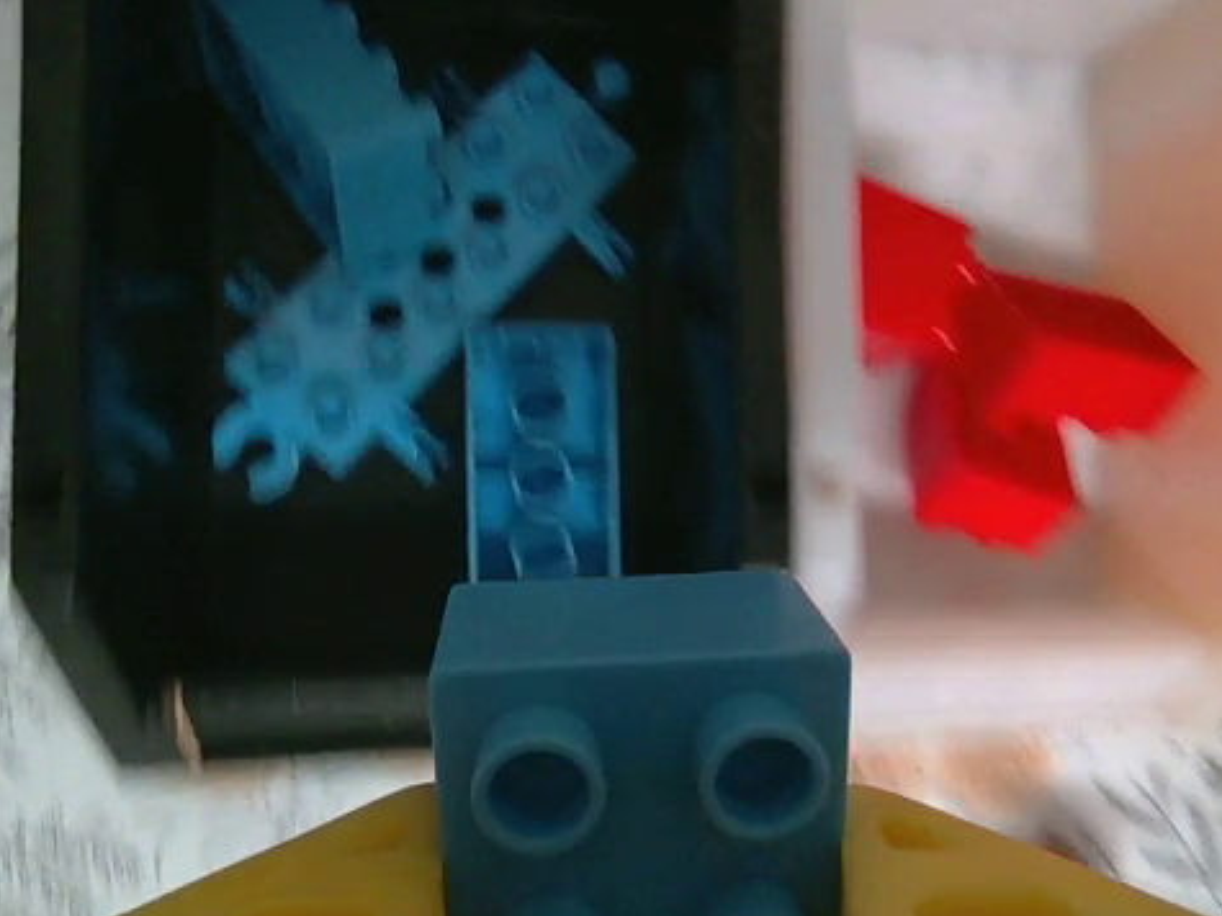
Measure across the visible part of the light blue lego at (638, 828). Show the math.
Actual size ≈ 2.9 cm
Endpoints: (441, 828), (842, 828)
Apparent size = 842 - 441 = 401 px
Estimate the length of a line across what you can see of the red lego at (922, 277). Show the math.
Actual size ≈ 3.3 cm
Endpoints: (922, 204), (922, 353)
Apparent size = 353 - 204 = 149 px
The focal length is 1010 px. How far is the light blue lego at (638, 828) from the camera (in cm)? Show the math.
Distance = focal length · actual size / apparent size = 1010 · 2.9 / 401 = 7.3 cm
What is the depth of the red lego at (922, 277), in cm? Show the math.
Distance = focal length · actual size / apparent size = 1010 · 3.3 / 149 = 22.4 cm
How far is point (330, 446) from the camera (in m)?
0.207
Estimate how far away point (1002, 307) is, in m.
0.218
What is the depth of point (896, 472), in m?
0.251
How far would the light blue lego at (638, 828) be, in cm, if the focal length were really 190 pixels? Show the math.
Distance = focal length · actual size / apparent size = 190 · 2.9 / 401 = 1.4 cm
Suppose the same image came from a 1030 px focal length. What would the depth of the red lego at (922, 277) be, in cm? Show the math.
Distance = focal length · actual size / apparent size = 1030 · 3.3 / 149 = 22.8 cm
